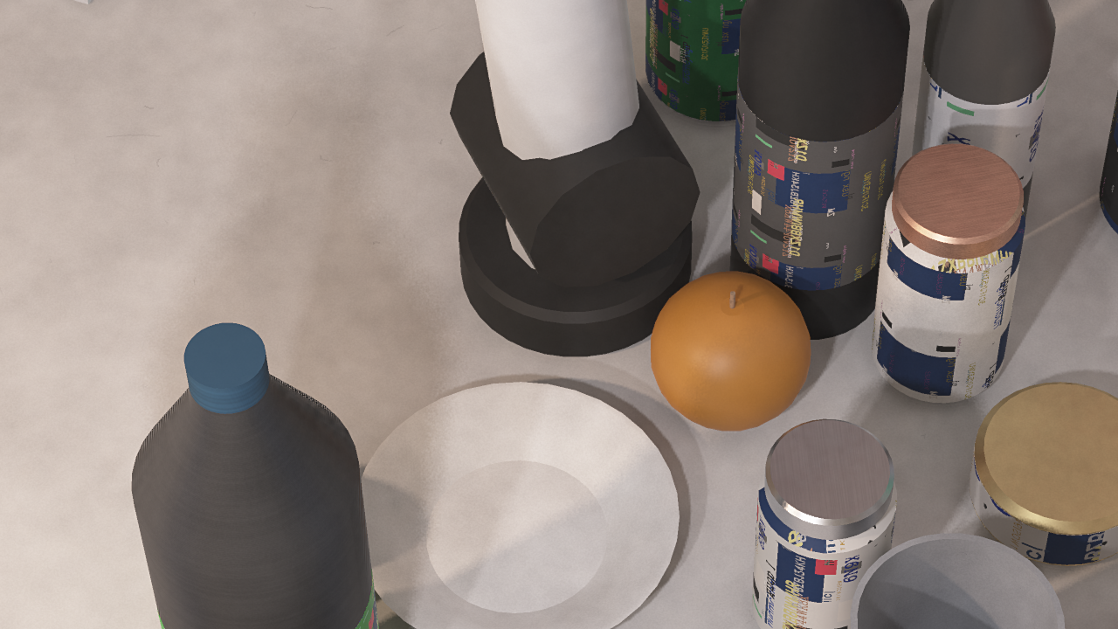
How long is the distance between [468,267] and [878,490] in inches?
10.77

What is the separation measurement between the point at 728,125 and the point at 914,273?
0.21 metres

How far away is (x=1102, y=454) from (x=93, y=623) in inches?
18.51

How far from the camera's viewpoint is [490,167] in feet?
4.89

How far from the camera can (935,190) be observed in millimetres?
1441

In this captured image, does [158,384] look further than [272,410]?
Yes

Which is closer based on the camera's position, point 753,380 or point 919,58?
point 753,380

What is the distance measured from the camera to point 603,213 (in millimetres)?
1471

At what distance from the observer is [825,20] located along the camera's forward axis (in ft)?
4.54

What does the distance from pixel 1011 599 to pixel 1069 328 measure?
0.21 meters

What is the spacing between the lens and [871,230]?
58.96 inches

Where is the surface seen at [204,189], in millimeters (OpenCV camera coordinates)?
(-180, -64, 1614)

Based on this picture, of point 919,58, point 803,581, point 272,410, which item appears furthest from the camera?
point 919,58

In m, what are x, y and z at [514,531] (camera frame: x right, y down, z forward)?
(-0.021, 0.101, 1.481)

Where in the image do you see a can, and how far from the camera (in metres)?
(1050, 473), 1.458 metres

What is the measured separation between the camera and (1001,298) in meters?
1.47

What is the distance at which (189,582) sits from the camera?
1216 millimetres

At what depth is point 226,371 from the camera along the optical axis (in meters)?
1.16
